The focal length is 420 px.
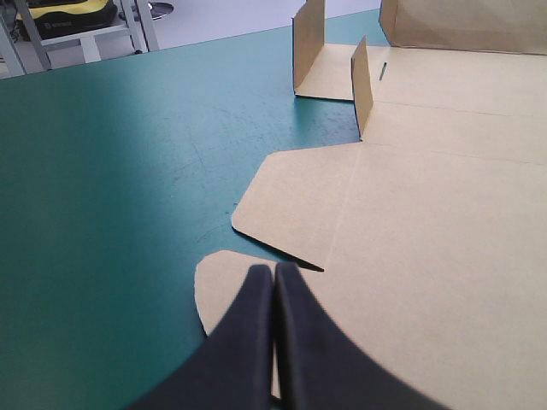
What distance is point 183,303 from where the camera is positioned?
311 millimetres

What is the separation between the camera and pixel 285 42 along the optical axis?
0.718 meters

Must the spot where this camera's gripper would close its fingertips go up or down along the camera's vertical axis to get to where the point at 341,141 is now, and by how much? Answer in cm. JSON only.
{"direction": "up", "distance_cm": 7.9}

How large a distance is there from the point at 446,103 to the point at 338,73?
0.160 meters

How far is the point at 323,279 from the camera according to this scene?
31.9cm

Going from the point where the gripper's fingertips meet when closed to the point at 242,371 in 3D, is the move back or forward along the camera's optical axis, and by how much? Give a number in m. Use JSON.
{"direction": "back", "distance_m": 0.051}

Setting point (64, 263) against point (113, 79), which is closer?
point (64, 263)

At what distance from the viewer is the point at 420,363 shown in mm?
268

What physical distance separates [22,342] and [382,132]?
38.0cm

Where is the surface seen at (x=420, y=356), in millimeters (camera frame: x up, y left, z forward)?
(-110, -96, 272)

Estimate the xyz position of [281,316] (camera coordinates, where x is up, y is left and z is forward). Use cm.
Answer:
(-2.9, -0.3, 9.2)

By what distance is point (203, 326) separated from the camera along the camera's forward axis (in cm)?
29.5

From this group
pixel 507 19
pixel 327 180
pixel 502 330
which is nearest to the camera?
pixel 502 330

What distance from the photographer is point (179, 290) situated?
319mm

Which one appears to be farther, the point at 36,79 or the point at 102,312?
the point at 36,79

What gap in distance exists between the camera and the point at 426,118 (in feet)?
1.600

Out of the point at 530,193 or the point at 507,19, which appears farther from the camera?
the point at 507,19

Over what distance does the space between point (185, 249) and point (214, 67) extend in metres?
0.377

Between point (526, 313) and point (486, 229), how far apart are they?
7.8 centimetres

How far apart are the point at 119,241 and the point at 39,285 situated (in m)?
0.066

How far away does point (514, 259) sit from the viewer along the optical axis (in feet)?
1.071

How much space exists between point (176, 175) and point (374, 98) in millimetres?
265

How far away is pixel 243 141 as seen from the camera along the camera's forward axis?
480 millimetres

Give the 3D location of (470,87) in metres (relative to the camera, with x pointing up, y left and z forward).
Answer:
(0.122, -0.253, 0.538)

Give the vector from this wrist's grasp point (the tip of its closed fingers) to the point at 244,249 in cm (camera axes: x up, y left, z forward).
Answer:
(-2.3, 2.2, 22.8)

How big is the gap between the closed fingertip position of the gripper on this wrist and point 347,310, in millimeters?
195

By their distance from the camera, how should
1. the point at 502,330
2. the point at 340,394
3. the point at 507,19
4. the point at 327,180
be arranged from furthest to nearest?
1. the point at 507,19
2. the point at 327,180
3. the point at 502,330
4. the point at 340,394
